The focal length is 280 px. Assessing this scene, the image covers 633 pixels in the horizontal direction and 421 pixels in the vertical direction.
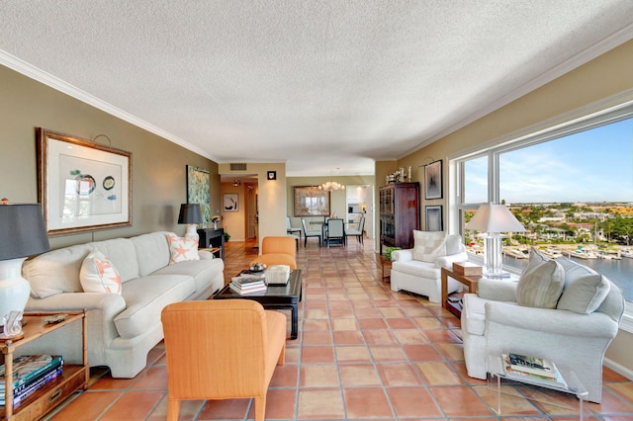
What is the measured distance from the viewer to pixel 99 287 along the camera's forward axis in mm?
2236

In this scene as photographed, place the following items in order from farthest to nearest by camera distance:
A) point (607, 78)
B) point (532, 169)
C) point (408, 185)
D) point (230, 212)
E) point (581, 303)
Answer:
point (230, 212), point (408, 185), point (532, 169), point (607, 78), point (581, 303)

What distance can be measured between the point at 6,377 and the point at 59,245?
161cm

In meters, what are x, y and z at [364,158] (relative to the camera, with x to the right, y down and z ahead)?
(1.23, -1.34, 7.09)

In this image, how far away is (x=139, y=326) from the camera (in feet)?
6.73

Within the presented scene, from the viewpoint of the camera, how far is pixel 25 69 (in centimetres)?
226

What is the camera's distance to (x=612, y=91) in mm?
1999

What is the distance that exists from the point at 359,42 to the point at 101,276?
2753mm

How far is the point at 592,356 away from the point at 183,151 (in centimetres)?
577

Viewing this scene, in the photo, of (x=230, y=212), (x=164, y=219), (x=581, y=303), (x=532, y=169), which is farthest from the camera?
(x=230, y=212)

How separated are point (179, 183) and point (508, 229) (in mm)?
4936

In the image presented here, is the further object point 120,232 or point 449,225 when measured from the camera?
point 449,225

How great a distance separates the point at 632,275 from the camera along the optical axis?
2107 mm

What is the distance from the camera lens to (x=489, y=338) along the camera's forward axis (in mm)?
1894

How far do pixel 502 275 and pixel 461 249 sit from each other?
107 cm

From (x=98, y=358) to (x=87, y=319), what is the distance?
30 cm

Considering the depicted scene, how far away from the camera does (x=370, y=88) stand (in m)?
2.78

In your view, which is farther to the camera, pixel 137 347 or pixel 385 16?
pixel 137 347

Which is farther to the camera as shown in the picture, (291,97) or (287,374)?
(291,97)

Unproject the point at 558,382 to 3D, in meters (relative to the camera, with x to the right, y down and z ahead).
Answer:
(1.33, 0.95, 1.51)

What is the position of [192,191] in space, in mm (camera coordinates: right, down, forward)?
(-2424, -377, 5379)

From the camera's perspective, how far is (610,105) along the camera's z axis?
2.01m

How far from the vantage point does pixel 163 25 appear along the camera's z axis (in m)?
1.77
